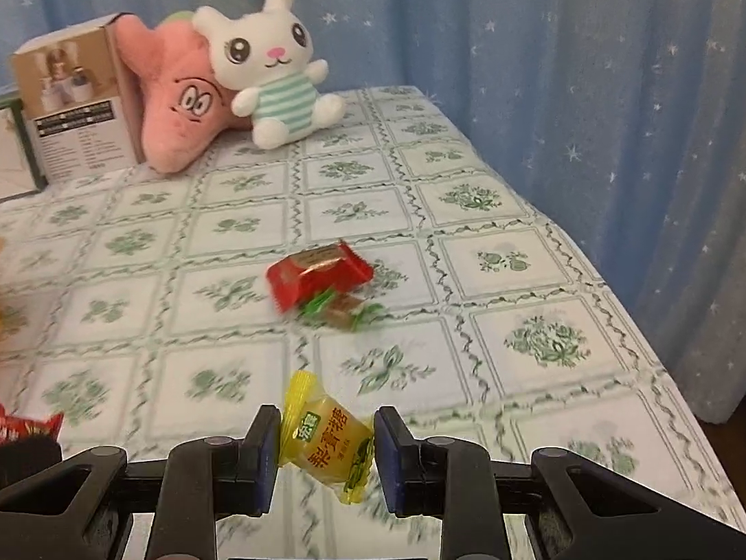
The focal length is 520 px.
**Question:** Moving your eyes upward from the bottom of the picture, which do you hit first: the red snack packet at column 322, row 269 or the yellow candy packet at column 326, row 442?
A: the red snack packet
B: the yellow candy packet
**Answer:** B

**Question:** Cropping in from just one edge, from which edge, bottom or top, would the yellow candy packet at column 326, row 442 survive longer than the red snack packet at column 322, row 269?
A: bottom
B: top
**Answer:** B

